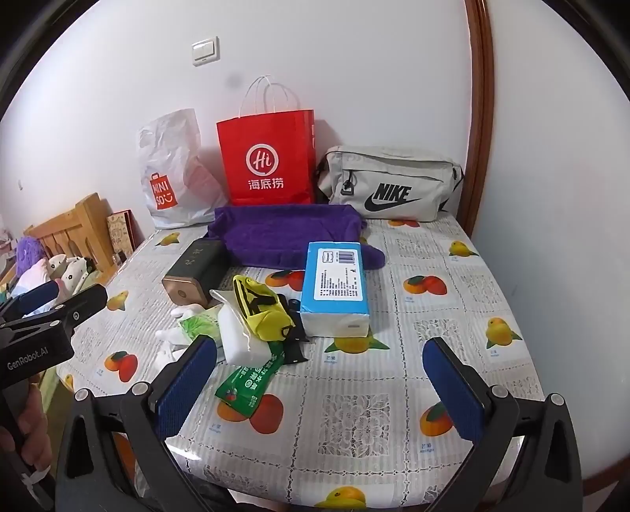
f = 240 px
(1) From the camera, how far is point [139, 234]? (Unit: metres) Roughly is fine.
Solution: 0.84
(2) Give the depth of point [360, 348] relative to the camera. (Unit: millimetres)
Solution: 314
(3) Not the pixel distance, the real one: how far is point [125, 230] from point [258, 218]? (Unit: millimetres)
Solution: 673
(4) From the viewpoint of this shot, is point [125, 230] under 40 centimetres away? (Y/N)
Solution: N.
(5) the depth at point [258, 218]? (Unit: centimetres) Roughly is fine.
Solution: 61
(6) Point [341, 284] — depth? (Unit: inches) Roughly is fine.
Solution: 13
